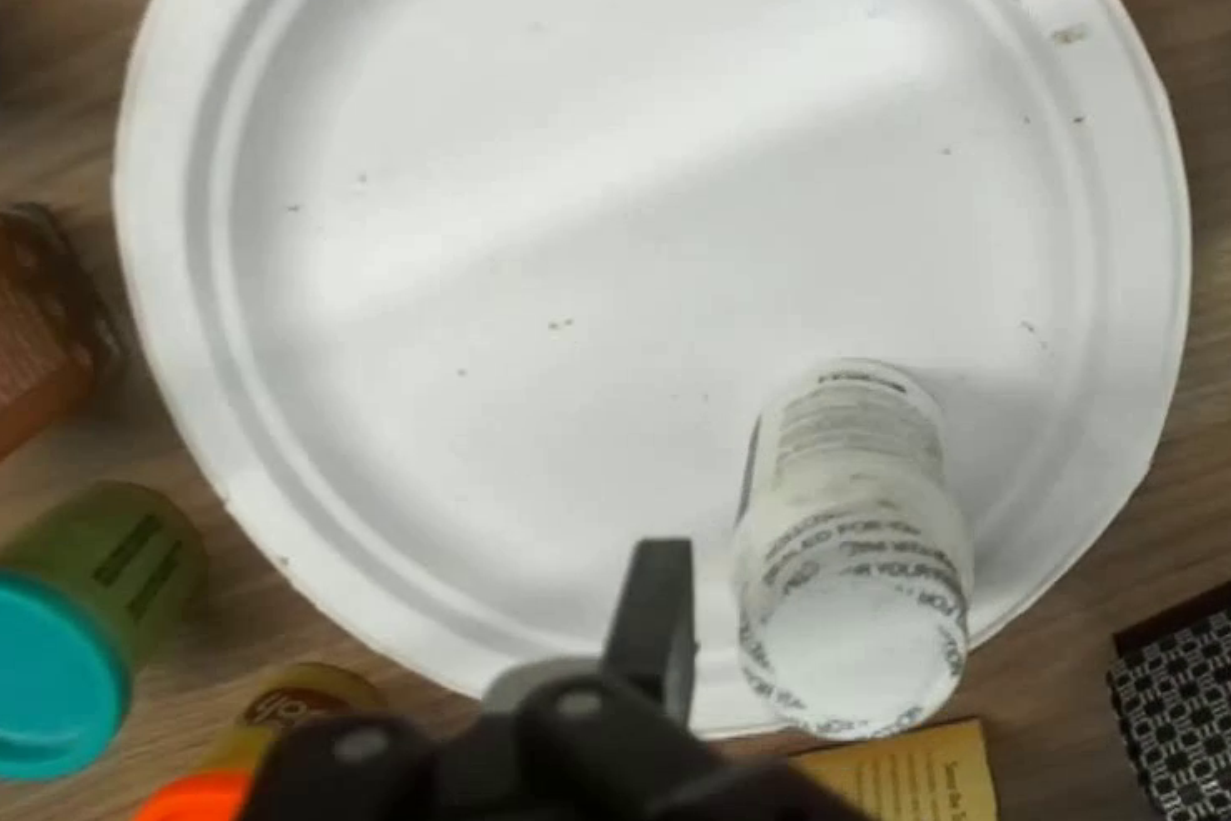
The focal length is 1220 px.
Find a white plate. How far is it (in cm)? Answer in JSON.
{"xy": [643, 105], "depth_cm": 25.2}
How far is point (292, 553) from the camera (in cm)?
28.2
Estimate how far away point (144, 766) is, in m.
0.335
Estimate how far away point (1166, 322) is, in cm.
25.2
